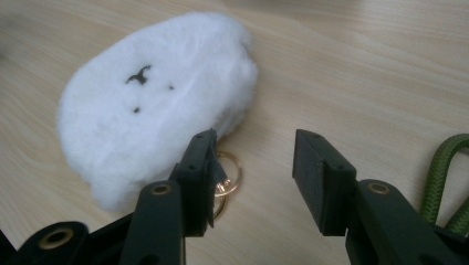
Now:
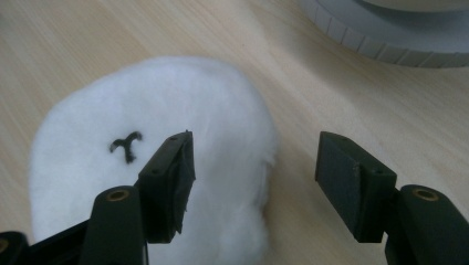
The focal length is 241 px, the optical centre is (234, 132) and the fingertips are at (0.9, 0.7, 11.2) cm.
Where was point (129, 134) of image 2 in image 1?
[141, 69]
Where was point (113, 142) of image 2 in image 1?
[128, 79]
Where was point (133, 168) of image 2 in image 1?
[148, 86]
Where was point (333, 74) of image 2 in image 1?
out of view
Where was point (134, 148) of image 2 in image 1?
[145, 73]
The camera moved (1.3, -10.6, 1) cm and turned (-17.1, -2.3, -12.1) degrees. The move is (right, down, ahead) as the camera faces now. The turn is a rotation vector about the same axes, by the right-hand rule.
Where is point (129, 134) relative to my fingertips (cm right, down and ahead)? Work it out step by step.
In image 1: (141, 69)
Lens distortion: small
Without the rotation = (141, 69) rotated by (17.1, 2.3, 12.1) degrees = (164, -36)
Disparity in y = -36 − 134 = -170 px
Pixels from centre = -36 − 132 = -168 px
Depth = (focal length × move down − pixels from centre × move ahead) / disparity = (241 × (-10.6) − (-168) × 1) / (-170) = (-2554.6 − (-168)) / (-170) = -2386.6 / (-170) = 14.0 cm
Right of the camera = (x − centre x) × depth / focal length = (129 − 234) × 14.0 / 241 = -6.1 cm
Down from the camera = (y − centre y) × depth / focal length = (134 − 132) × 14.0 / 241 = 0.1 cm
From the fingertips = (right, down, depth) − fingertips = (-6.1, 0.1, 14.0) − (0.9, 0.7, 11.2) = (-7.0, -0.6, 2.8) cm
Between the fingers? no
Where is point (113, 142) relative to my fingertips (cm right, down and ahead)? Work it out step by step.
In image 1: (128, 79)
Lens distortion: small
Without the rotation = (128, 79) rotated by (17.1, 2.3, 12.1) degrees = (149, -26)
Disparity in y = -26 − 142 = -168 px
Pixels from centre = -26 − 132 = -158 px
Depth = (focal length × move down − pixels from centre × move ahead) / disparity = (241 × (-10.6) − (-158) × 1) / (-168) = (-2554.6 − (-158)) / (-168) = -2396.6 / (-168) = 14.3 cm
Right of the camera = (x − centre x) × depth / focal length = (113 − 234) × 14.3 / 241 = -7.2 cm
Down from the camera = (y − centre y) × depth / focal length = (142 − 132) × 14.3 / 241 = 0.6 cm
From the fingertips = (right, down, depth) − fingertips = (-7.2, 0.6, 14.3) − (0.9, 0.7, 11.2) = (-8.1, -0.1, 3.1) cm
Between the fingers? no
